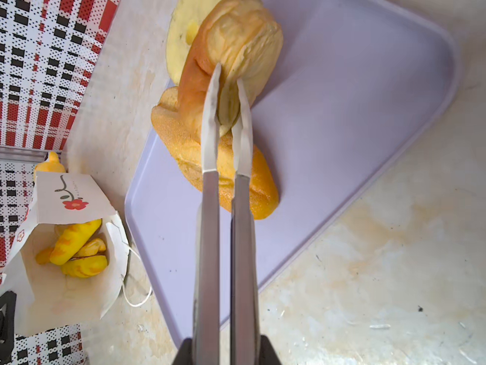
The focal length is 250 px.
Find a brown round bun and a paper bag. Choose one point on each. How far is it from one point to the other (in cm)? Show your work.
Brown round bun: pixel (240, 36), depth: about 13.9 cm
Paper bag: pixel (58, 299), depth: about 46.4 cm
Offset in the image plane: about 40.1 cm
Depth offset = 46.4 - 13.9 = 32.5 cm
Straight-line distance = sqrt(offset in the image plane^2 + depth offset^2) = sqrt(40.1^2 + 32.5^2) = 51.6 cm
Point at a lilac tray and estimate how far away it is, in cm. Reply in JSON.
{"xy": [363, 82], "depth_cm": 17.1}
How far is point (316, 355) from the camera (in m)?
0.20
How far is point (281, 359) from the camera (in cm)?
22.8
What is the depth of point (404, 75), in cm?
15.5
